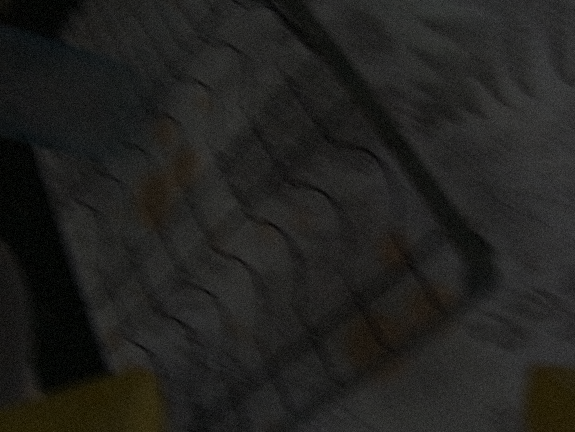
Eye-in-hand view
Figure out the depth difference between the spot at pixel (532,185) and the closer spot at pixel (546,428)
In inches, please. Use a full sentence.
From the viewpoint, the spot at pixel (532,185) is farther than the spot at pixel (546,428) by approximately 5.9 inches.
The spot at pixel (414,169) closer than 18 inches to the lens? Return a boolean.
True
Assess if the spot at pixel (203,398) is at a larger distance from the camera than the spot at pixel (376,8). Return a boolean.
True
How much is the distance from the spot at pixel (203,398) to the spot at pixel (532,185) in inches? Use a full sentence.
The vector from the spot at pixel (203,398) to the spot at pixel (532,185) has a length of 10.2 inches.
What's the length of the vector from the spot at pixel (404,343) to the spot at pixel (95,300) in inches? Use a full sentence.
The distance from the spot at pixel (404,343) to the spot at pixel (95,300) is 11.4 inches.
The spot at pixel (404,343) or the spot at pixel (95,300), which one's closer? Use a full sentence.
Of the spot at pixel (404,343) and the spot at pixel (95,300), the one nearer the lens is the spot at pixel (404,343).
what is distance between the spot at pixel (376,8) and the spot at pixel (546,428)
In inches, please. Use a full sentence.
The segment joining the spot at pixel (376,8) and the spot at pixel (546,428) has a length of 10.6 inches.
